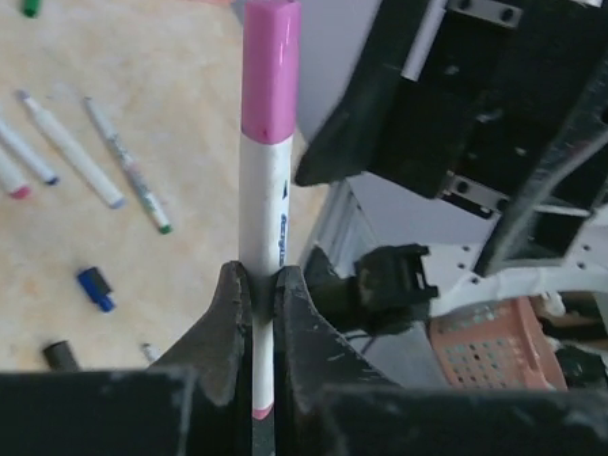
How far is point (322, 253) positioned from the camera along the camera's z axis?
0.712 m

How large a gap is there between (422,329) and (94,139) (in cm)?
73.9

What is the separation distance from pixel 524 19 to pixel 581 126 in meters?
0.060

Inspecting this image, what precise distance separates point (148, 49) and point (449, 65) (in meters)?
0.357

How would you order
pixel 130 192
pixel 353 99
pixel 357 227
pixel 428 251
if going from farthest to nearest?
pixel 357 227
pixel 428 251
pixel 130 192
pixel 353 99

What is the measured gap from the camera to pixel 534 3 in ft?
0.744

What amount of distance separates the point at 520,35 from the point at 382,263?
14.09 inches

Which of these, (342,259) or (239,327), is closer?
(239,327)

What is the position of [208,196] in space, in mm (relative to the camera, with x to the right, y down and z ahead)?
(-98, -33, 536)

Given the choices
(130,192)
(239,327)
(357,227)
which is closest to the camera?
(239,327)

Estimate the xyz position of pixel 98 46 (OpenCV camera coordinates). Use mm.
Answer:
(-182, -160, 451)

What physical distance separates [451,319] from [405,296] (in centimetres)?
49.2

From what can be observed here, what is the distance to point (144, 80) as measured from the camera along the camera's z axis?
49.7 cm

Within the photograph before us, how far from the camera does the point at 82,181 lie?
0.392 metres

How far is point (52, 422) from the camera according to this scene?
0.032m

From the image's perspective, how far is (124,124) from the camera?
453 millimetres

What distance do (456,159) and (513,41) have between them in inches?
2.20

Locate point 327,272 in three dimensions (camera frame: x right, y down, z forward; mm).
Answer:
(30, 57, 705)

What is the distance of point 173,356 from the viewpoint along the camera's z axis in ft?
0.279

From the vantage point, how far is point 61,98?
0.397m

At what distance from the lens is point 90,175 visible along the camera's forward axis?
0.392m

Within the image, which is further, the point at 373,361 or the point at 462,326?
the point at 462,326

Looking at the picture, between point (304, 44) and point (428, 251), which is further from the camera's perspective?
point (304, 44)
